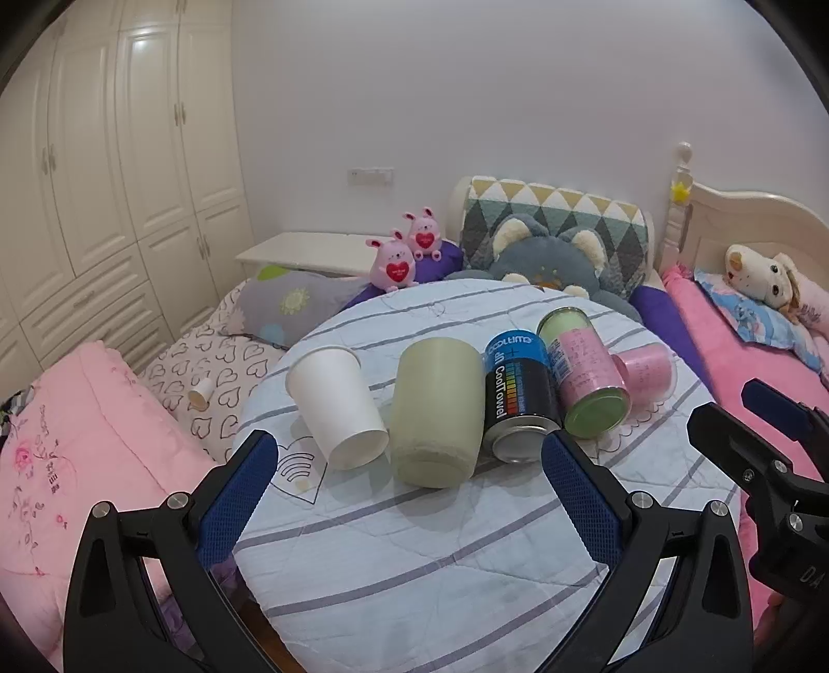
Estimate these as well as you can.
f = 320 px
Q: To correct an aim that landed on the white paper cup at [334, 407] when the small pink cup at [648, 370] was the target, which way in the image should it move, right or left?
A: Right.
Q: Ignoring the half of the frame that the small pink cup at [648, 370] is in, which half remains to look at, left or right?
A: Left.
